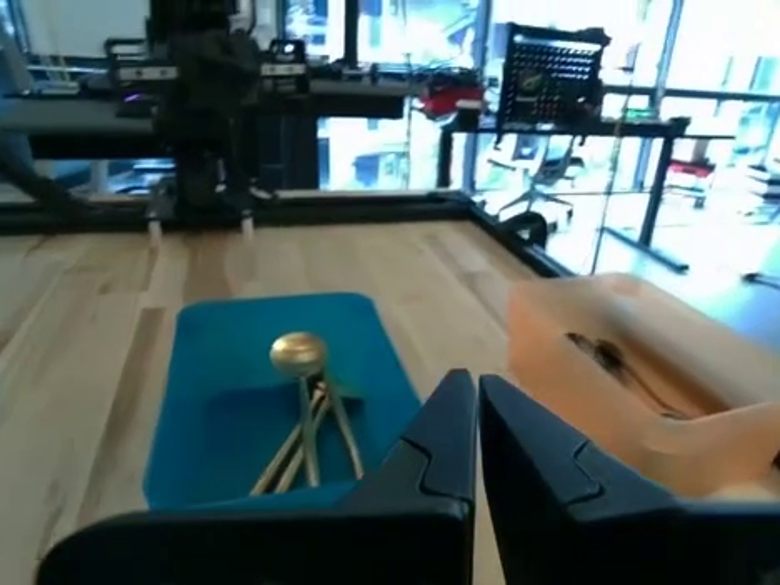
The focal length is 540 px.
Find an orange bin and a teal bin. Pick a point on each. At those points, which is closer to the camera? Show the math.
Orange bin: pixel (702, 377), depth ≈ 40.2 cm
Teal bin: pixel (229, 414), depth ≈ 35.3 cm
Depths: 35.3 < 40.2
Answer: teal bin
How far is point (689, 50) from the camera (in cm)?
447.4
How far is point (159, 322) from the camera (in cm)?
46.4
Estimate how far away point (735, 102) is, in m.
4.776
